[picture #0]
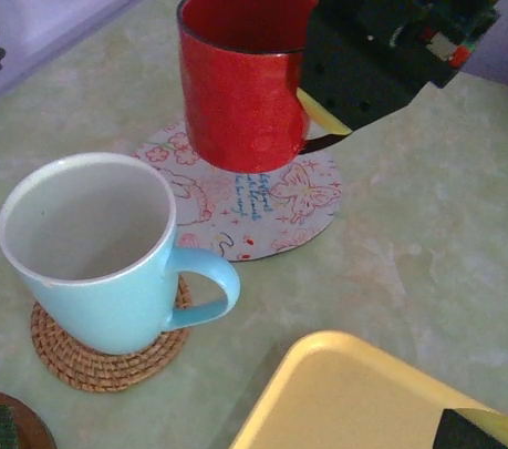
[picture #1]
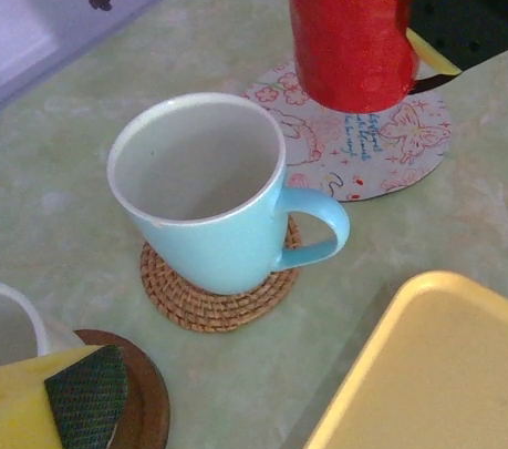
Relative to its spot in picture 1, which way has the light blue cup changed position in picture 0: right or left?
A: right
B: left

B

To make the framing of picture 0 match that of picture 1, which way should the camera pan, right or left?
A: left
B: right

A

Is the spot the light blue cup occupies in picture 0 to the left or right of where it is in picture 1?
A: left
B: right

A

